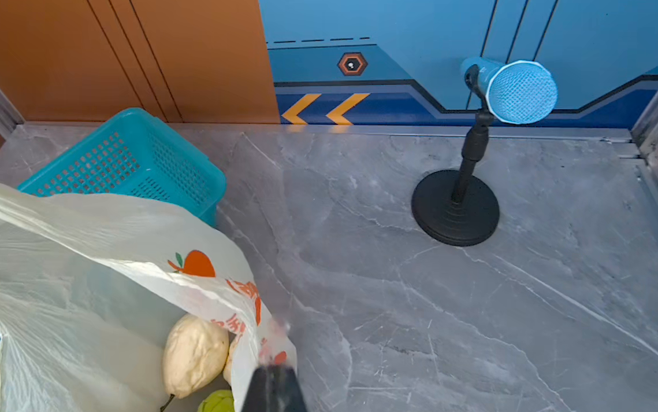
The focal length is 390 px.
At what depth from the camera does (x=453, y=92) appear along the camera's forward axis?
66.5 cm

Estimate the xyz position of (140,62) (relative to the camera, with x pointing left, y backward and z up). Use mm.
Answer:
(338, -633, 239)

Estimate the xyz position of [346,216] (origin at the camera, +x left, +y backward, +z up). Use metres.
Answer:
(-0.022, -0.608, -0.011)

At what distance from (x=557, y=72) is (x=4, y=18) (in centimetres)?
90.6

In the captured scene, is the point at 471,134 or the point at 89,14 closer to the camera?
the point at 471,134

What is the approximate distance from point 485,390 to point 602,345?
0.14 meters

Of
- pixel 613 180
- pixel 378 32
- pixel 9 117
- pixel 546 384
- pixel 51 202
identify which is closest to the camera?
pixel 51 202

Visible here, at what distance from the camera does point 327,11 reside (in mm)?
556

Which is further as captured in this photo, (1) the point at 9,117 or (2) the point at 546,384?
(1) the point at 9,117

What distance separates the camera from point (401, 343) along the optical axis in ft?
1.67

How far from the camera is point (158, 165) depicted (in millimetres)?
644

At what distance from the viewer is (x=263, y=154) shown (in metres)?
0.68

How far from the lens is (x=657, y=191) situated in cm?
62.7

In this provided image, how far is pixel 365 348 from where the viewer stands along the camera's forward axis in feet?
1.66

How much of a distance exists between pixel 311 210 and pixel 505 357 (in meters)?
0.30

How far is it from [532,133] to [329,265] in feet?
1.30

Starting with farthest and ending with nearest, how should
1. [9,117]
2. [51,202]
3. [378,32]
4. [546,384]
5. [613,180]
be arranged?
1. [9,117]
2. [613,180]
3. [378,32]
4. [546,384]
5. [51,202]

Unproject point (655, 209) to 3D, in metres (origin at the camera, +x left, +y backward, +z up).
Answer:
(-0.437, -0.604, 0.001)

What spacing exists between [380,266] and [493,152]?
266 millimetres

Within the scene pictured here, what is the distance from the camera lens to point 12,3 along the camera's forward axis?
1.801 feet

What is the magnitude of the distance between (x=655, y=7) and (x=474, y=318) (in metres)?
0.44

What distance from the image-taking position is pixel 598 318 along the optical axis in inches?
20.63

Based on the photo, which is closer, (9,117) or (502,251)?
(502,251)
